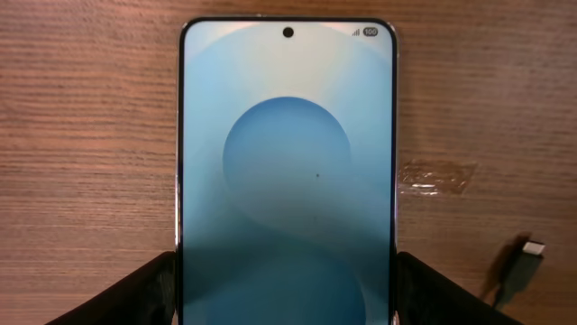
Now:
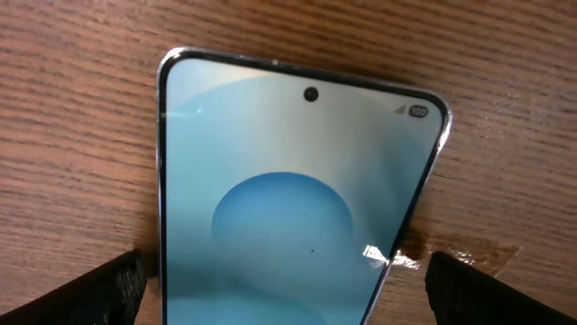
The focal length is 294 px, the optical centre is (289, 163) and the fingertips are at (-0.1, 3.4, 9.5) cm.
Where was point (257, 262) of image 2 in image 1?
[272, 198]
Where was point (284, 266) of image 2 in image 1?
[292, 200]
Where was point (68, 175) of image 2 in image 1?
[134, 156]
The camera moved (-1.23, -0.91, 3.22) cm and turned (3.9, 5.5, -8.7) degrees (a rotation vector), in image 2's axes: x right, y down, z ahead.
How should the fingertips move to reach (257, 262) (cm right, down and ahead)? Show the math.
Match in image 1: (272, 198)
Lens distortion: small
Corrected for the turn = (272, 198) rotated by (-3.9, -5.5, 8.7) degrees = (236, 214)
Disparity in y = 214 - 262 = -48 px
Pixels from centre = 214 - 163 = 51 px
Depth = (focal length × move down - pixels from centre × move ahead) / disparity = (294 × (-0.91) - 51 × 3.22) / (-48) = (-267.54 - 164.22) / (-48) = -431.76 / (-48) = 9.0 cm
Right of the camera = (x - centre x) × depth / focal length = (257 - 289) × 9.0 / 294 = -1.0 cm
Down from the camera = (y - centre y) × depth / focal length = (262 - 163) × 9.0 / 294 = 3.0 cm
From the fingertips = (right, down, depth) - fingertips = (-1.0, 3.0, 9.0) - (-0.1, 3.4, 9.5) = (-0.9, -0.4, -0.5) cm
If I closed now, would that point be between the fingertips? yes
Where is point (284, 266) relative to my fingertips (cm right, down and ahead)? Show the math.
Match in image 1: (292, 200)
Lens distortion: small
Corrected for the turn = (292, 200) rotated by (-3.9, -5.5, 8.7) degrees = (256, 219)
Disparity in y = 219 - 266 = -47 px
Pixels from centre = 219 - 163 = 56 px
Depth = (focal length × move down - pixels from centre × move ahead) / disparity = (294 × (-0.91) - 56 × 3.22) / (-47) = (-267.54 - 180.32) / (-47) = -447.86 / (-47) = 9.5 cm
Right of the camera = (x - centre x) × depth / focal length = (284 - 289) × 9.5 / 294 = -0.2 cm
Down from the camera = (y - centre y) × depth / focal length = (266 - 163) × 9.5 / 294 = 3.3 cm
From the fingertips = (right, down, depth) - fingertips = (-0.2, 3.3, 9.5) - (-0.1, 3.4, 9.5) = (-0.1, -0.1, 0.0) cm
If I closed now, would that point be between the fingertips? yes
